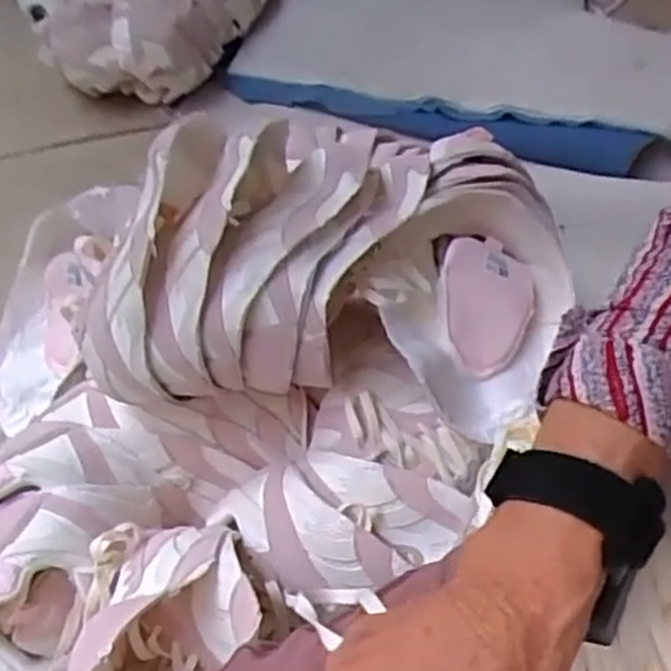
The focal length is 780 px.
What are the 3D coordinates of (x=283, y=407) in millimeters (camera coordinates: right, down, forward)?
(-48, 69, 744)

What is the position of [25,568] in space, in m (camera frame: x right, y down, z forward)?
(-0.229, 0.174, 0.595)

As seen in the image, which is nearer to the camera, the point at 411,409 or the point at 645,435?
the point at 645,435

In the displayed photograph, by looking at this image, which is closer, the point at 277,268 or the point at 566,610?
the point at 566,610

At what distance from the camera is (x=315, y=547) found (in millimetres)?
599

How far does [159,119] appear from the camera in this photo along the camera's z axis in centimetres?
122.6

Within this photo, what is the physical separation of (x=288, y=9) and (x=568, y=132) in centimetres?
54.0

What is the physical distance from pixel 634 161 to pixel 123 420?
2.365ft

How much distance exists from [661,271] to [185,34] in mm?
1061

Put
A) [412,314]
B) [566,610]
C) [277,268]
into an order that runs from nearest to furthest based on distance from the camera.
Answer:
[566,610]
[277,268]
[412,314]

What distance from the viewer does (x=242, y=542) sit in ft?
2.053

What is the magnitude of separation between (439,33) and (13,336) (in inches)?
34.55

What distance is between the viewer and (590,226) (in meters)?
0.964

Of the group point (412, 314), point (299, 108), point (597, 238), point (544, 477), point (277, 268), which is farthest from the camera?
point (299, 108)

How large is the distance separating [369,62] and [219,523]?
1.054m

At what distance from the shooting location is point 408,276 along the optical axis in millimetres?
683

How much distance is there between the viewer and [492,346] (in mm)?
650

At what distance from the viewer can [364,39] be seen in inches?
56.57

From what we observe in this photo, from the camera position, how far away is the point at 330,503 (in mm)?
609

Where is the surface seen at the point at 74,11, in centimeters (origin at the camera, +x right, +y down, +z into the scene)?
(-37.3, -46.5, 124.6)

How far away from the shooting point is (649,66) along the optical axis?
3.720 feet

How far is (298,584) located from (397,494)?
10.4cm
